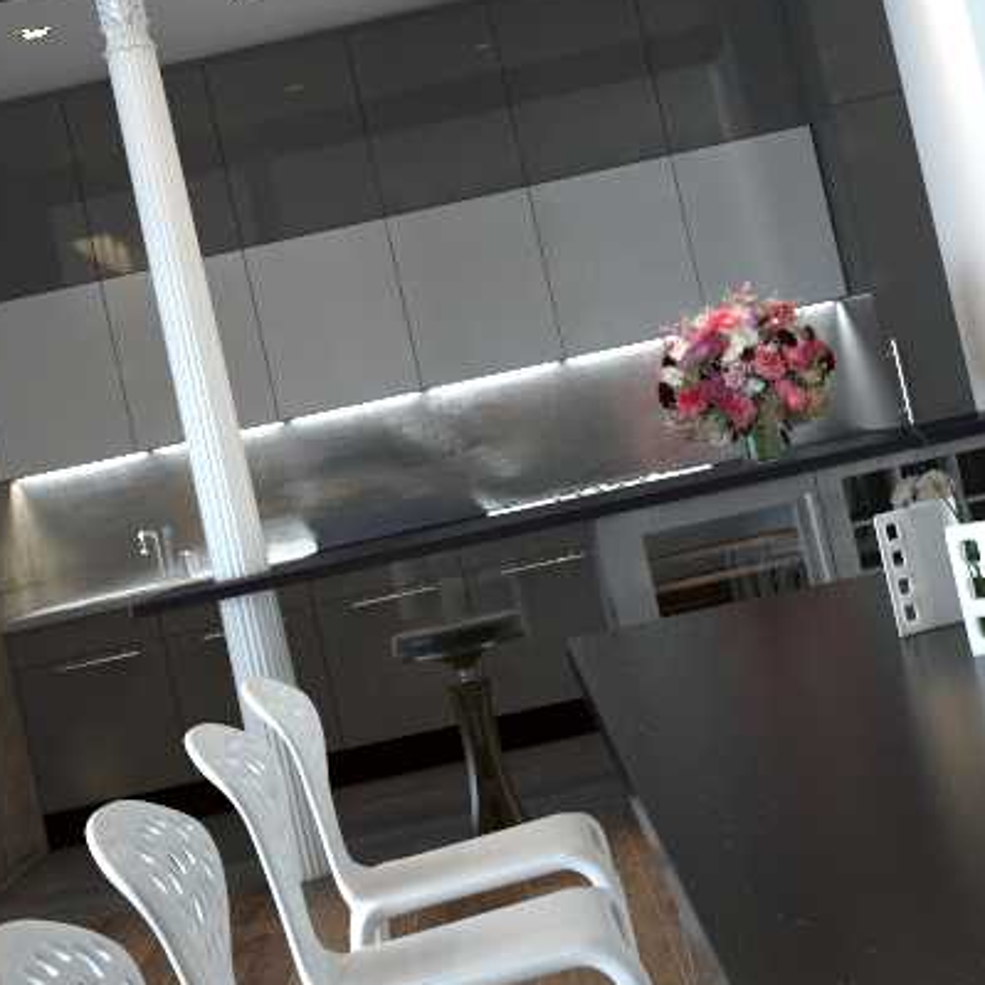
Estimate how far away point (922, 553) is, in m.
3.316
